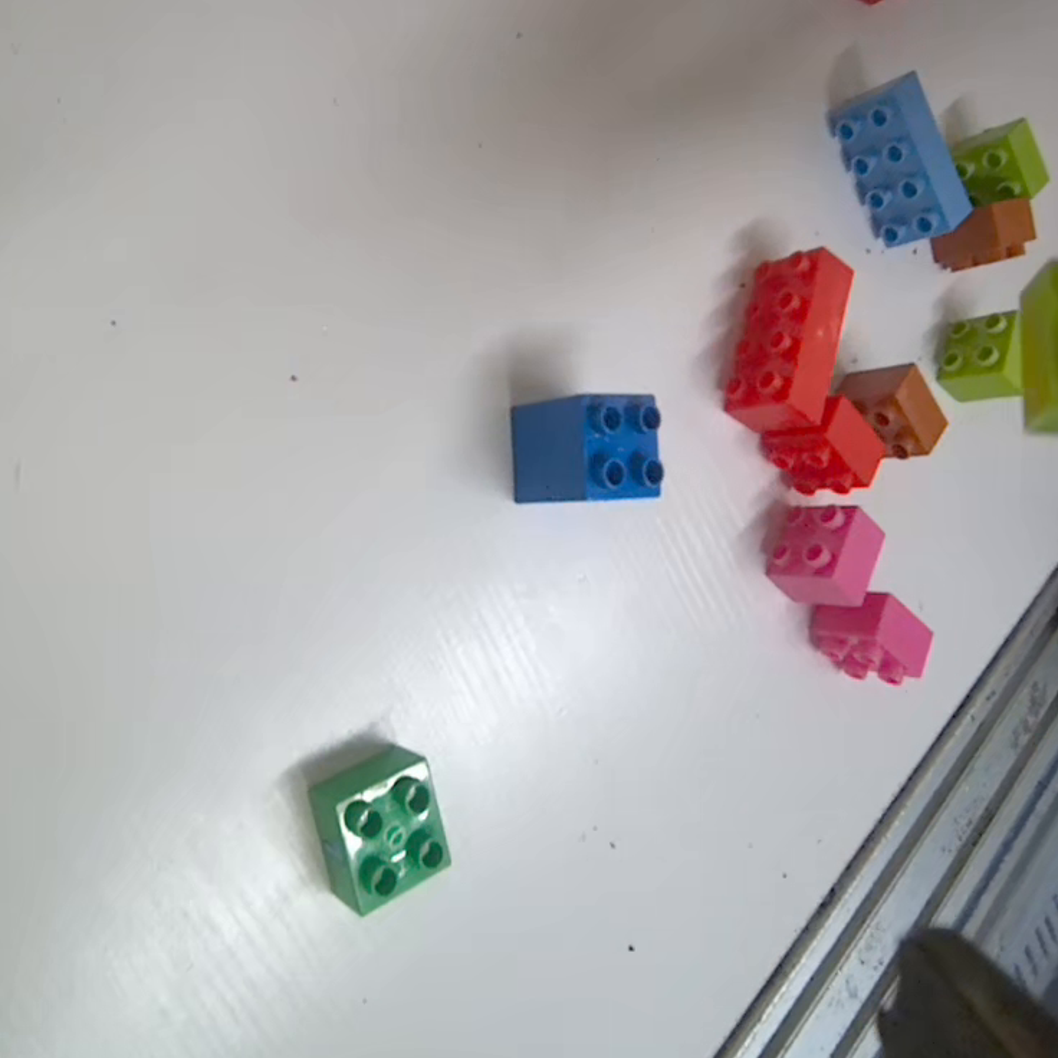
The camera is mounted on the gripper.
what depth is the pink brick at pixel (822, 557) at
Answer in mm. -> 363 millimetres
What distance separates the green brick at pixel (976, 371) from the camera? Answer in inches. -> 17.1 inches
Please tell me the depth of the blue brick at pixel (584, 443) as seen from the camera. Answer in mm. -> 297 millimetres
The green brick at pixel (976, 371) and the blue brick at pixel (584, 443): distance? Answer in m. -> 0.245 metres
